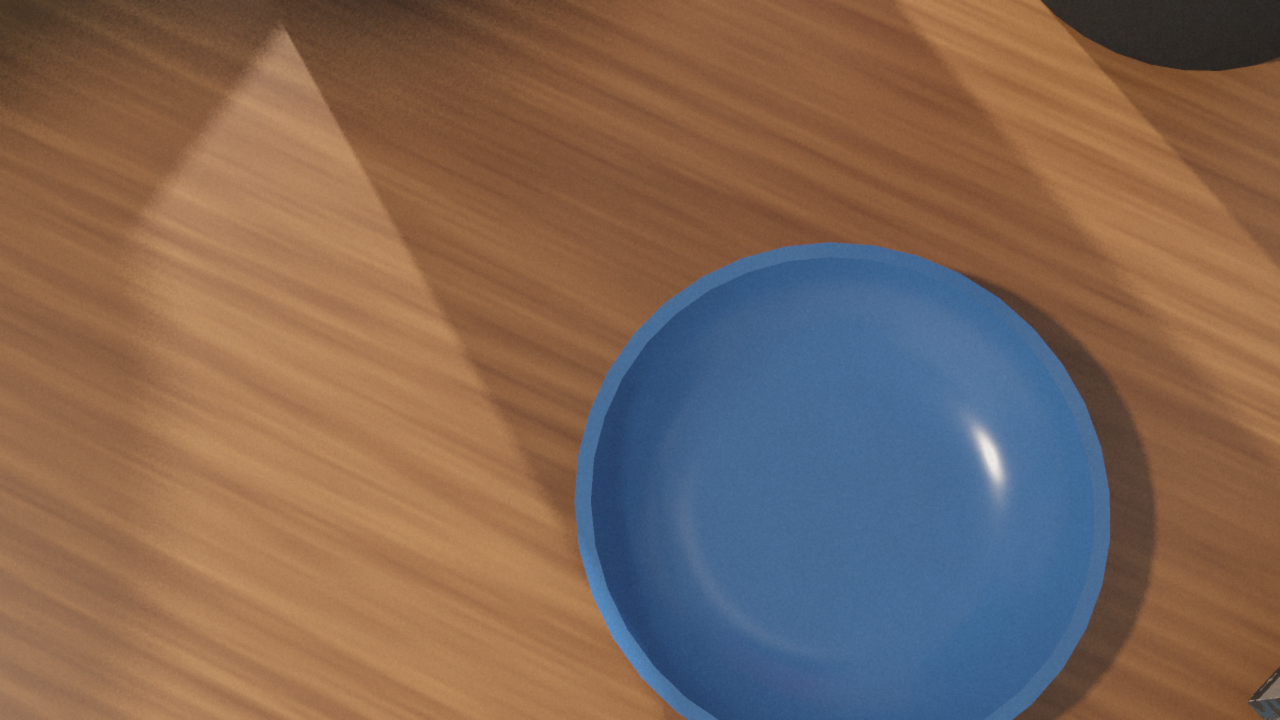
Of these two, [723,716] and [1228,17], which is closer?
[723,716]

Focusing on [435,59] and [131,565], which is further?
[435,59]

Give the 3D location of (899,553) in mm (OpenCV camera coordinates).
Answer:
(50, 38, 316)

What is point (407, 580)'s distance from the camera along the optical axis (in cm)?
31.6

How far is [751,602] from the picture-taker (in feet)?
1.028

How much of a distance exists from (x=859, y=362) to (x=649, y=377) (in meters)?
0.044

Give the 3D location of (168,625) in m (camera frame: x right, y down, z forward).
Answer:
(-0.090, 0.051, 0.313)

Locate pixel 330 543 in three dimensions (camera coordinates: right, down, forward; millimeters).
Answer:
(-60, 36, 318)

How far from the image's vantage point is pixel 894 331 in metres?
0.322

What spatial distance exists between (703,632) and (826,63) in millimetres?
124

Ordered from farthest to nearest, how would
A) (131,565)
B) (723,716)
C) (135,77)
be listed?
1. (135,77)
2. (131,565)
3. (723,716)

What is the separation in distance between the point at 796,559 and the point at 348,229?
0.370 feet

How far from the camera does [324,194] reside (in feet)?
1.101

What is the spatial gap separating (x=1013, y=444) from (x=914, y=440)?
0.019 m

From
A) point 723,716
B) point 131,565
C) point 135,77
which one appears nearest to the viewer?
point 723,716

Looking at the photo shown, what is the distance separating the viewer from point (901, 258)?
1.031 feet

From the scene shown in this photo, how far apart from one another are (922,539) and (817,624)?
2.7cm

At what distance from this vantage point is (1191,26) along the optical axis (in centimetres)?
33.0

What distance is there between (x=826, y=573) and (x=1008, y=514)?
37 mm

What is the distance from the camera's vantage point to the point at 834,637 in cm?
31.2

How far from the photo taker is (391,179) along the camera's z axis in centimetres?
33.7

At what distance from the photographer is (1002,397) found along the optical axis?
1.042 feet

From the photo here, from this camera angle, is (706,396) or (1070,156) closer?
(706,396)
